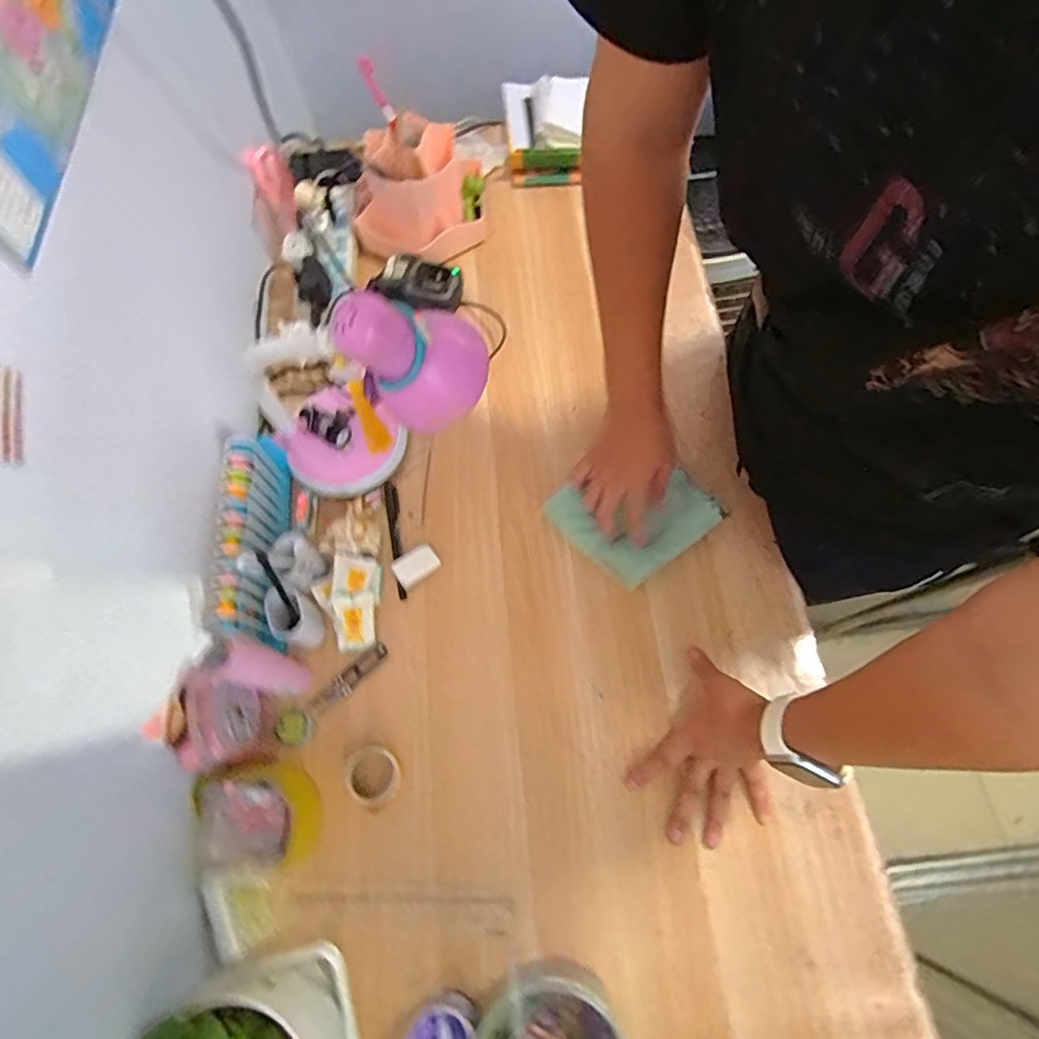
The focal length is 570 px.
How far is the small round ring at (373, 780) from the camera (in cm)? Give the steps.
Edges: (373, 744), (373, 808)
True span across the line of sight ≈ 6.0 cm
Span in the image = 808 - 744 = 64 px
Distance = focal length · true span / span in the image = 570 · 6.0 / 64 = 53.4 cm
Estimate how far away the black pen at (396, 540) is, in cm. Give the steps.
Edges: (388, 482), (405, 599)
True span across the line of sight ≈ 13.2 cm
Span in the image = √((405 - 388)² + (599 - 482)²) = 118 px
Distance = focal length · true span / span in the image = 570 · 13.2 / 118 = 63.8 cm
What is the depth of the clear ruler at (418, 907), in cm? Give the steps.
Edges: (295, 895), (514, 917)
True span across the line of sight ≈ 19.5 cm
Span in the image = √((514 - 295)² + (917 - 895)²) = 220 px
Distance = focal length · true span / span in the image = 570 · 19.5 / 220 = 50.5 cm
